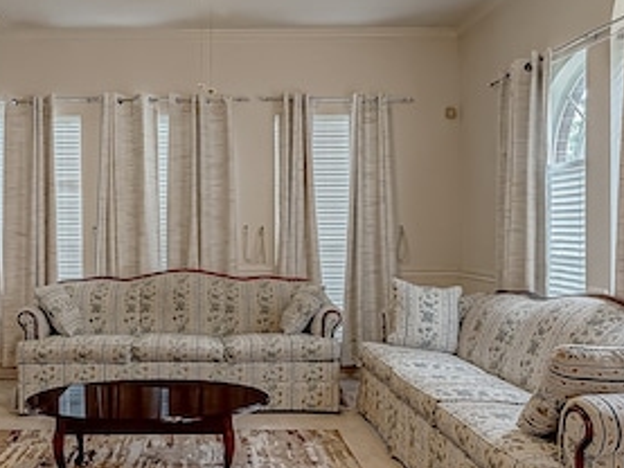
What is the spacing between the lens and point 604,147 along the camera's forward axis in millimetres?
3920

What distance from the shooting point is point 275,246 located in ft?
18.7

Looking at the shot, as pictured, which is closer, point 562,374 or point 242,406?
point 562,374

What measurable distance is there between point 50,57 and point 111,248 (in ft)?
5.43

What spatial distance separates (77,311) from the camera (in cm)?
492

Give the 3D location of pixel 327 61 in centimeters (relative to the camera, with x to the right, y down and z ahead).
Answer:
(10, -141, 578)

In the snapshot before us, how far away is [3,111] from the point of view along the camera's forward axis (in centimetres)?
532

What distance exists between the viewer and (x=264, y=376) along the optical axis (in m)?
4.78

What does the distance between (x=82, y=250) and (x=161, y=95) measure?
1427mm

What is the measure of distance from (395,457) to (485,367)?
28.8 inches

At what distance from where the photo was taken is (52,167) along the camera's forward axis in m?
5.36

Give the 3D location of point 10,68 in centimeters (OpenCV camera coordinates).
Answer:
(-248, -136, 540)

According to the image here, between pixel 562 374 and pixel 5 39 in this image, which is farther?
pixel 5 39

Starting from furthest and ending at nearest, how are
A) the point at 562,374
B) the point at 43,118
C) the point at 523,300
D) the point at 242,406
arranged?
the point at 43,118
the point at 523,300
the point at 242,406
the point at 562,374

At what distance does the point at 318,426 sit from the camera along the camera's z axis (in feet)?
14.8

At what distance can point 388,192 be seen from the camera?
226 inches

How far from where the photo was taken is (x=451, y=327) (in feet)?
15.3

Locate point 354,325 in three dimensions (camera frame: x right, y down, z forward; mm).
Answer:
(311, 731, 5696)

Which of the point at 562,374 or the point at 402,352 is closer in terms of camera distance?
the point at 562,374

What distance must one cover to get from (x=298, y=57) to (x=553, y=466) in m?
4.10

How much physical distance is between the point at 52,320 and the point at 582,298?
3.35m

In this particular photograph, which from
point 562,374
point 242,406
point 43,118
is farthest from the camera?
point 43,118

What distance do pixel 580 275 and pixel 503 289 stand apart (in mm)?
586
